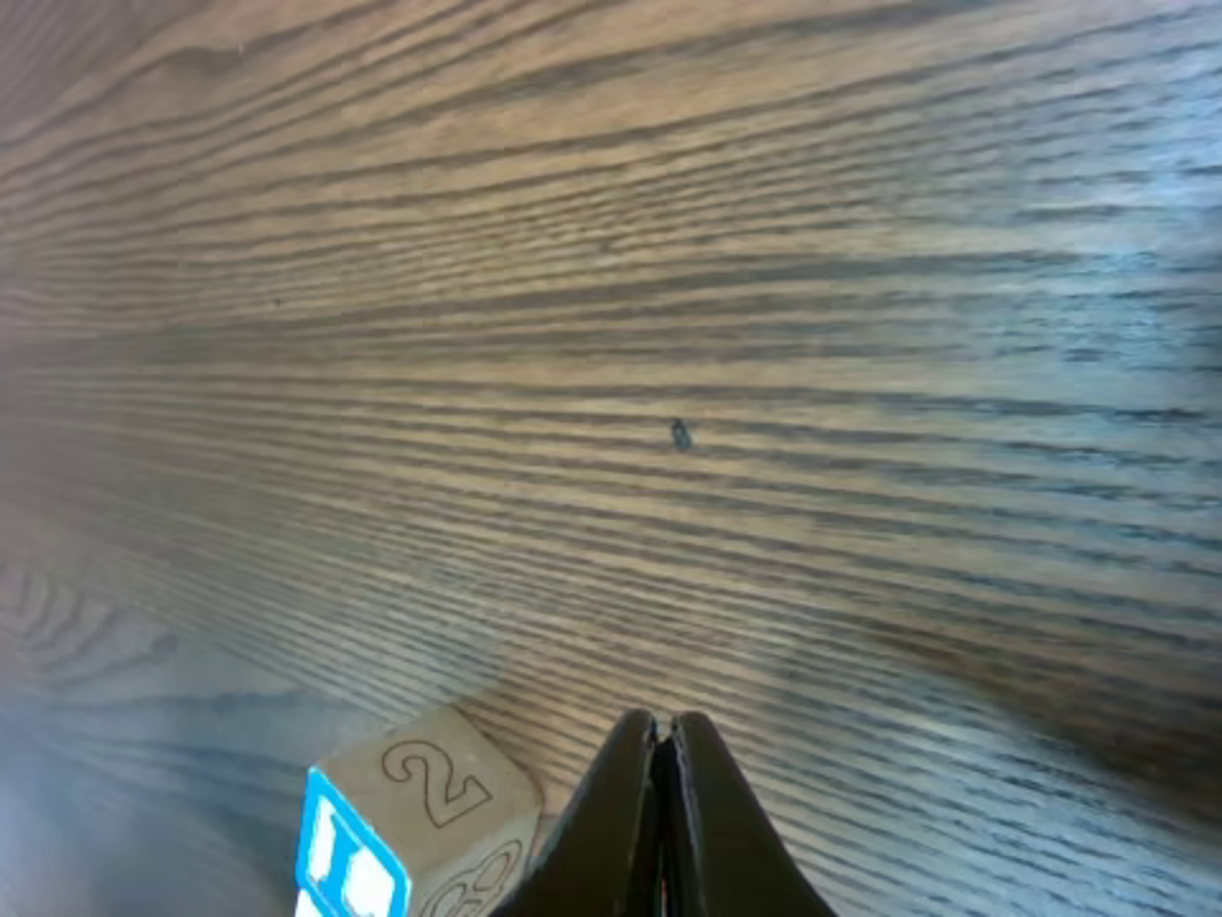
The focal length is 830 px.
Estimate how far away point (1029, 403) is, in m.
0.09
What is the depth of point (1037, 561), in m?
0.09
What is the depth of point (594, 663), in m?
0.14
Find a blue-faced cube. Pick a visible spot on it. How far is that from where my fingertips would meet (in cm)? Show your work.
Where the fingertips would meet: at (657, 758), depth ≈ 9.5 cm
Blue-faced cube: at (421, 801), depth ≈ 14.3 cm
Forward = object depth − fingertip depth = 14.3 − 9.5 = 4.8 cm
Right of the fingertips ≈ -4.1 cm
Down from the fingertips ≈ 2.5 cm
Distance = √(forward² + right² + down²) = √(4.8² + (-4.1)² + 2.5²) = 6.8 cm
